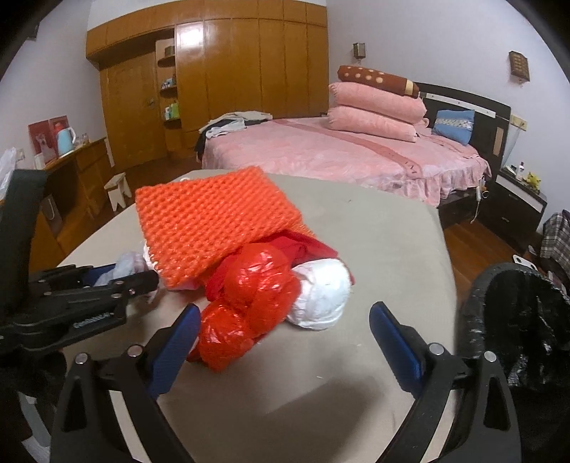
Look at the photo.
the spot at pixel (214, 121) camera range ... 58 inches
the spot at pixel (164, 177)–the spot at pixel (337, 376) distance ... 104 inches
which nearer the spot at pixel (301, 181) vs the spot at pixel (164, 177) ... the spot at pixel (301, 181)
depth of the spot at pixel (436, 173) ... 32 inches
